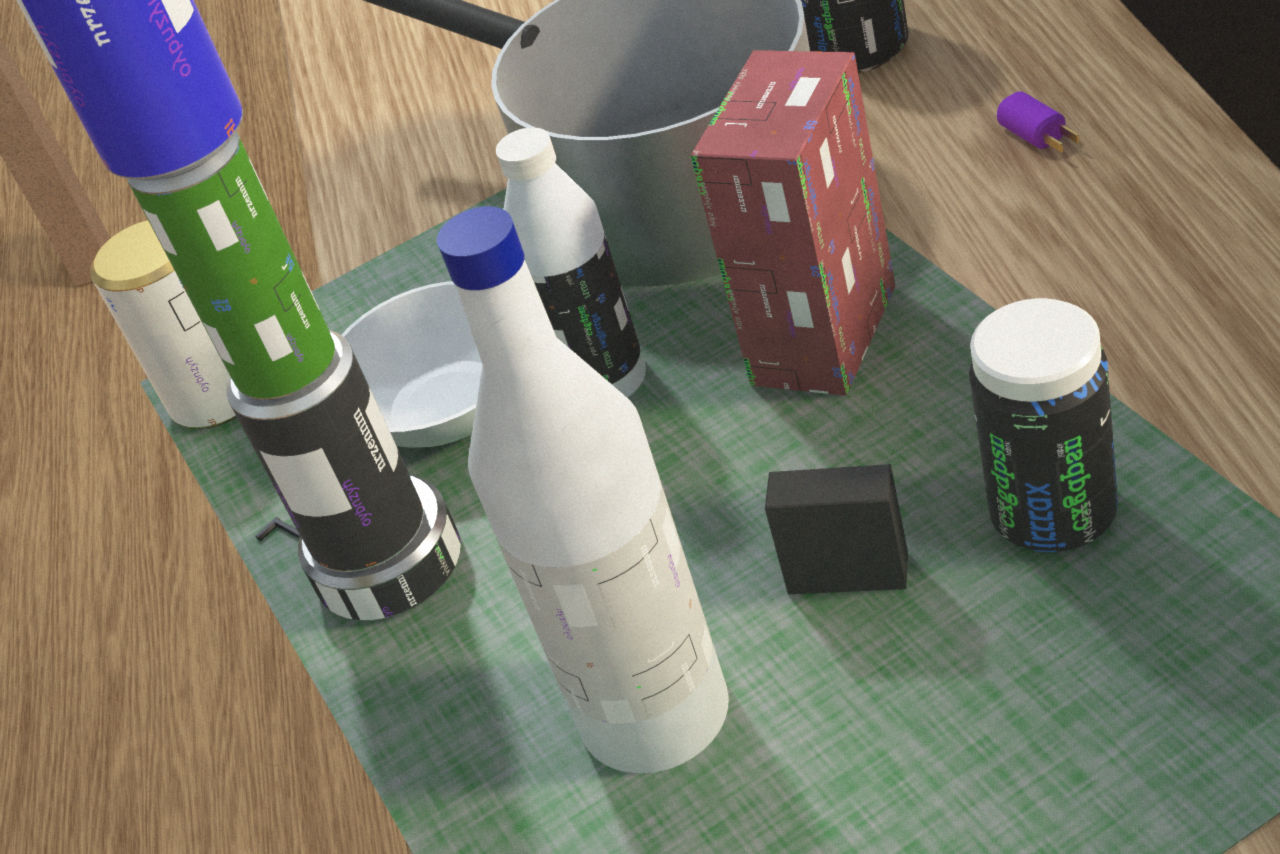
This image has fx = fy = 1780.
What's farther from the viewpoint: the spot at column 1131, row 228 or the pot at column 626, row 93? pot at column 626, row 93
I need the actual distance from the pot at column 626, row 93 to the plug at column 1034, row 121, not the on-screen one. [centimetres] Digits only. 28.6
Judging by depth only, is the hex key at column 275, row 524 nearer to the viewer than the bottle at column 581, row 519? True or false? False
Find the real distance, not the image one, between the bottle at column 581, row 519 and the hex key at column 275, row 524. [centimetres] Digits only. 35.8
Is the gap between the camera and the spot at column 1100, row 503 smaller than 100 centimetres? True or false? True
Tell which is farther away: the spot at column 1055, row 332 or the plug at column 1034, row 121. plug at column 1034, row 121
In three-dimensional space, how far apart are the spot at column 1006, row 463 and the spot at column 282, row 440? [centimetres] Digits only. 35.2
